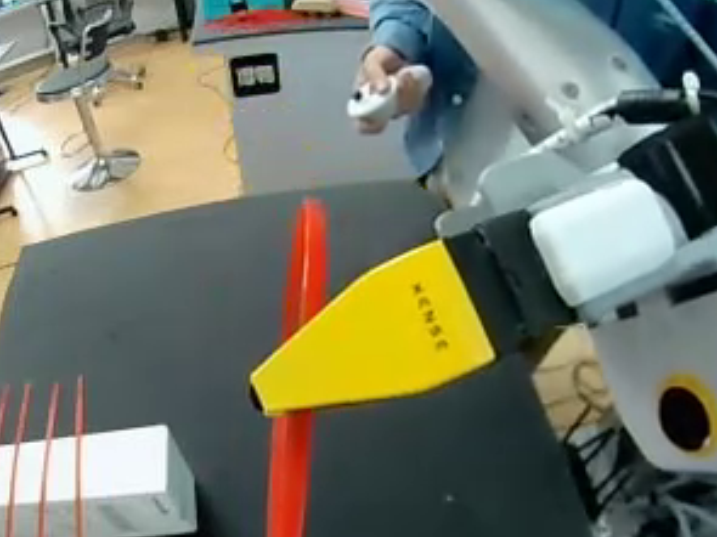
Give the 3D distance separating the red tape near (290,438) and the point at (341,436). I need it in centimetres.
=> Roughly 43.0 centimetres in a straight line.
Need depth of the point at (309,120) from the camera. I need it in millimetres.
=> Its depth is about 1776 millimetres.
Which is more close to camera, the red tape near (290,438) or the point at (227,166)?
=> It's the red tape near (290,438).
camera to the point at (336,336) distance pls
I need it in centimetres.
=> I'd say 10.2 centimetres.
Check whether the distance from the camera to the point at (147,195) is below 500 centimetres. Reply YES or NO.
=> YES.
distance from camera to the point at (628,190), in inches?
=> Approximately 4.0 inches.
